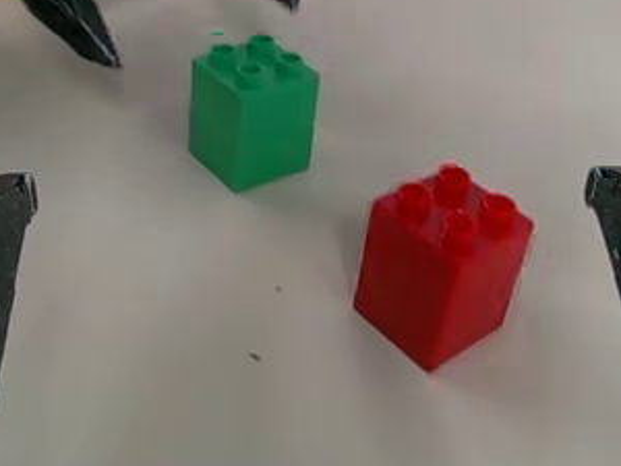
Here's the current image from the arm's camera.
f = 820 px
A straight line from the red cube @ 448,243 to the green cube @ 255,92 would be 0.09 meters long.
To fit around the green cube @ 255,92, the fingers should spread 0.04 meters.
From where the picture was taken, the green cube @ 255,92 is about 0.26 meters away.
